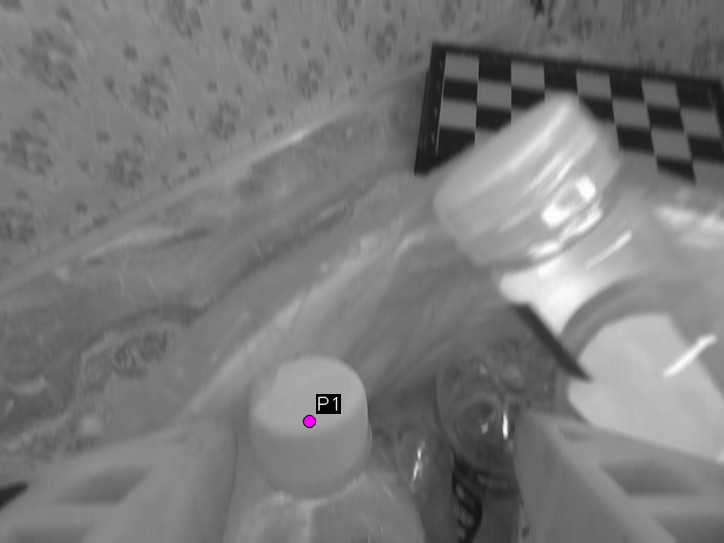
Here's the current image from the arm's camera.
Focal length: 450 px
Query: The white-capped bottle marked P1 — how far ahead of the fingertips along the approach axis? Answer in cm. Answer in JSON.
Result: {"result_cm": 0.8}
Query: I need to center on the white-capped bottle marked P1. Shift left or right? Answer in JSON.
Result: {"result": "left"}
